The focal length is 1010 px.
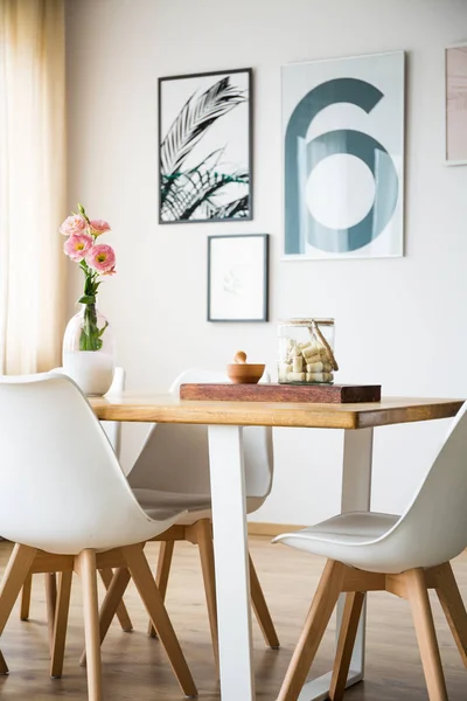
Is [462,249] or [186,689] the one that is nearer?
[186,689]

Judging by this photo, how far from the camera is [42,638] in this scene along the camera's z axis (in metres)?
2.90

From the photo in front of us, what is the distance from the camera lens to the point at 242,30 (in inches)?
185

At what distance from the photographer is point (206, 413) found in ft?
6.33

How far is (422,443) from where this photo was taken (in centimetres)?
437

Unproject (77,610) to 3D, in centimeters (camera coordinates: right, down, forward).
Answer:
(-50, 83, 322)

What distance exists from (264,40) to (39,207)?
4.32 ft

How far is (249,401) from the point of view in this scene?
86.2 inches

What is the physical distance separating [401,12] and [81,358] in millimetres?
2627

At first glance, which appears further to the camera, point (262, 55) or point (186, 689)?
point (262, 55)

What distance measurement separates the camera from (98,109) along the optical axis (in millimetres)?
4984

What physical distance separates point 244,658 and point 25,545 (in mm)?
559

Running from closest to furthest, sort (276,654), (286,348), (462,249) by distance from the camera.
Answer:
(286,348), (276,654), (462,249)

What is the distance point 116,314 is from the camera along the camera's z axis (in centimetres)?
494

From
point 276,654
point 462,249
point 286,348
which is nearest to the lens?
point 286,348

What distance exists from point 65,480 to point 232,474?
1.16 ft

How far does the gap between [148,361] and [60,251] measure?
27.4 inches

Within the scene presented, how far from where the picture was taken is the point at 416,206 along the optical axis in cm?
437

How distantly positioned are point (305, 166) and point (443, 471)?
9.48 ft

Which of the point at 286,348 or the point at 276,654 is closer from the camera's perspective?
the point at 286,348

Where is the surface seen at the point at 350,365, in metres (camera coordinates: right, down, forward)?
(0.53, 0.07, 4.50)

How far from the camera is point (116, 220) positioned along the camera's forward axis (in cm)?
495

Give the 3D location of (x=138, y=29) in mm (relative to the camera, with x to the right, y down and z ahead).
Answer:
(-464, -1561, 4898)
